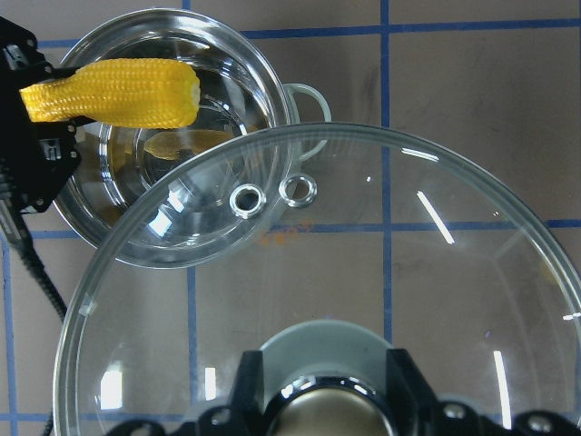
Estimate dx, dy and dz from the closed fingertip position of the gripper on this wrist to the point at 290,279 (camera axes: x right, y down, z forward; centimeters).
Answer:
(-1.7, 1.6, 34.0)

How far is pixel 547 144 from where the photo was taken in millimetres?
500

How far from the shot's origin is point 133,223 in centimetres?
22.2

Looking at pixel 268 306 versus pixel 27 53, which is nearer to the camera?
pixel 27 53

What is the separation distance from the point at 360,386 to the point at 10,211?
250mm

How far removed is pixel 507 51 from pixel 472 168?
378mm

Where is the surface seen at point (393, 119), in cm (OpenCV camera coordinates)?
(11.8, -11.6, 50.7)

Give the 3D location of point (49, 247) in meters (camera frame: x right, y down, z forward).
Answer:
(-0.313, 0.041, 0.531)

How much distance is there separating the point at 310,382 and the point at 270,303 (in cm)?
36.4

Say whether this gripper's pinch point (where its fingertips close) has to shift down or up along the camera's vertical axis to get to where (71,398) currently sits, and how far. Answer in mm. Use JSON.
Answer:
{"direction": "down", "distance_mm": 29}

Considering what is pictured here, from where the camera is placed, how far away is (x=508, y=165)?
50.3 centimetres

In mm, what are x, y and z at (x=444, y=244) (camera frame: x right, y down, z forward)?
(174, 35, 493)

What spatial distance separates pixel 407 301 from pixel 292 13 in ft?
1.220

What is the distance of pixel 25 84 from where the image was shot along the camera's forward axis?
0.964 feet

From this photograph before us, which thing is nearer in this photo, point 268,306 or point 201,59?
point 201,59

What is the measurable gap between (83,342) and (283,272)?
306mm

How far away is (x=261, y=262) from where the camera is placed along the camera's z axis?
499mm

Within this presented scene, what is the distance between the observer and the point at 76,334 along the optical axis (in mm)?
205

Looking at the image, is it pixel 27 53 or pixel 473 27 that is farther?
pixel 473 27

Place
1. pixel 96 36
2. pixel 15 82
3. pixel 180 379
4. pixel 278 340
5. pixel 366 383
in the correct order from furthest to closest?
pixel 180 379 → pixel 96 36 → pixel 15 82 → pixel 278 340 → pixel 366 383

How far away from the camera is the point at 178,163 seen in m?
0.472

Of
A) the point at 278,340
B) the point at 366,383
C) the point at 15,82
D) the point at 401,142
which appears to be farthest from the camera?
the point at 15,82

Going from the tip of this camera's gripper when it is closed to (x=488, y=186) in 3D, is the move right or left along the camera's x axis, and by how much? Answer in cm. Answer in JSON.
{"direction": "right", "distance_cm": 8.3}

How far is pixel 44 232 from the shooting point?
53.0 cm

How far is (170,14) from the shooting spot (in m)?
0.385

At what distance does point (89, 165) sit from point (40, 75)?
0.469 feet

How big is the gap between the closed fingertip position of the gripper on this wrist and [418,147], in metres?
0.117
